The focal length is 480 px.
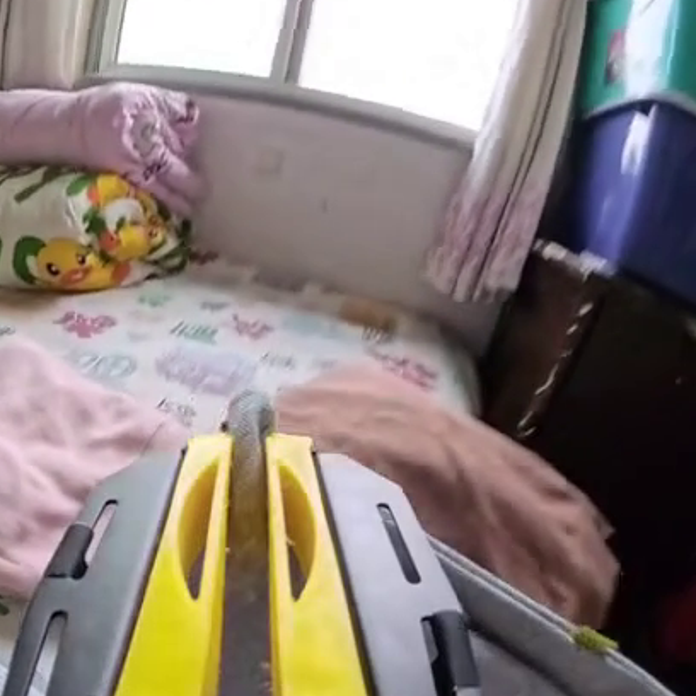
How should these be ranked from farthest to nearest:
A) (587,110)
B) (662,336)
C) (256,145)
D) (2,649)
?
1. (256,145)
2. (587,110)
3. (662,336)
4. (2,649)

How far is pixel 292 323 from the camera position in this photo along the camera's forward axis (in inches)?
77.41

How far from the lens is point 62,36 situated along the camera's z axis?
82.27 inches

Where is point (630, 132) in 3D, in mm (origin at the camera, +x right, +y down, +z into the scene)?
(978, -744, 1439)

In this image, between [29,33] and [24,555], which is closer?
[24,555]

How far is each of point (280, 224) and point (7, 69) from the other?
1.93 meters

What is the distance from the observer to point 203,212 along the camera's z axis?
2.46 metres

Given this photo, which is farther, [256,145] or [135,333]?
[256,145]

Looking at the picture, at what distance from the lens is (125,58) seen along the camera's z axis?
256.2 centimetres

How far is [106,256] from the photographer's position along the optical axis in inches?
68.18

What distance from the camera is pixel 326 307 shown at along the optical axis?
7.377 ft

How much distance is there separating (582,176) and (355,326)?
1.17m

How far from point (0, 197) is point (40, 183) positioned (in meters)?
0.18

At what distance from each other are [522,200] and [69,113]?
1.91m

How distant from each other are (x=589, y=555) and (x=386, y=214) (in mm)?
1982

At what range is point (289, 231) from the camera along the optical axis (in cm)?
248.6

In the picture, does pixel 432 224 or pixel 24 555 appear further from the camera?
pixel 432 224

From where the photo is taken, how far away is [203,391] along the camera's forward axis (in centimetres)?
126.1

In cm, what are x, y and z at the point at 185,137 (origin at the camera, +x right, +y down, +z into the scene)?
(-73.9, -104.6, 213.5)

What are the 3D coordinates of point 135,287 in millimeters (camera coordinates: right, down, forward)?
(-885, -278, 1893)

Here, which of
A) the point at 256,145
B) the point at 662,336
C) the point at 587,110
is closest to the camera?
the point at 662,336

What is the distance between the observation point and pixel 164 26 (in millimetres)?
2473

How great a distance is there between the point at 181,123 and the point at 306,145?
0.63 meters
